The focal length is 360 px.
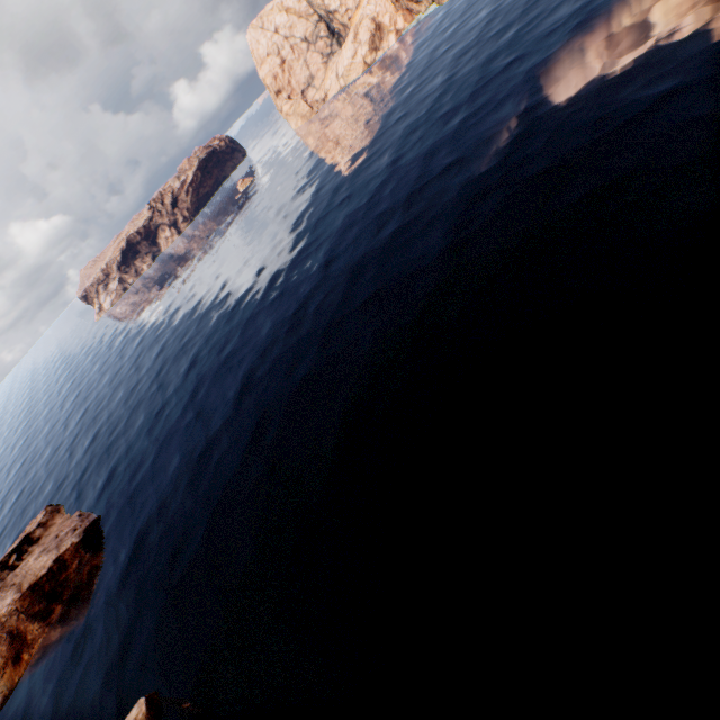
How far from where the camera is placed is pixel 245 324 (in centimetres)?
5344

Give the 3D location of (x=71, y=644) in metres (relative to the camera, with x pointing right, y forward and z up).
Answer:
(-28.18, 35.16, -27.74)

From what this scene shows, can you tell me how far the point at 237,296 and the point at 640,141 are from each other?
55549 millimetres

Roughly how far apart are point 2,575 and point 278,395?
139ft

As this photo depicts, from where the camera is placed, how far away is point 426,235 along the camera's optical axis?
37281mm

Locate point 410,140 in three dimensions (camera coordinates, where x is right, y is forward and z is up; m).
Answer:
(7.60, 54.66, 33.39)

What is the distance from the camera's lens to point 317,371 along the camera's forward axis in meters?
35.6

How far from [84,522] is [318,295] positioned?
4238 centimetres

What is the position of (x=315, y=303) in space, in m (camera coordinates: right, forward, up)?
(-5.41, 43.84, 6.92)

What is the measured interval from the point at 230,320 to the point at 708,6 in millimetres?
62562

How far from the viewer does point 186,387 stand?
53812 millimetres

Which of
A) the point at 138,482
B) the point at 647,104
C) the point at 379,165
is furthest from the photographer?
the point at 379,165

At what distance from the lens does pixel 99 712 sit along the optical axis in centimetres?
2789

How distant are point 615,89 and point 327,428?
39.1 metres

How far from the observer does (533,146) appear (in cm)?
3459

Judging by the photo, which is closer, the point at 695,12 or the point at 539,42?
the point at 695,12

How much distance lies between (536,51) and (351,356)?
153 feet

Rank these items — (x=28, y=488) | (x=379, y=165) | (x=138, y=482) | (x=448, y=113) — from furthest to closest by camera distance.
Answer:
1. (x=28, y=488)
2. (x=379, y=165)
3. (x=448, y=113)
4. (x=138, y=482)

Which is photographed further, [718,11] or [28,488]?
[28,488]

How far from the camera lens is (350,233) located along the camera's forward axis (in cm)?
4897

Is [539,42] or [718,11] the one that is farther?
[539,42]

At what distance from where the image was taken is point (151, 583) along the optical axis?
32875 mm

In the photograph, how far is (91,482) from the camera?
55.8m
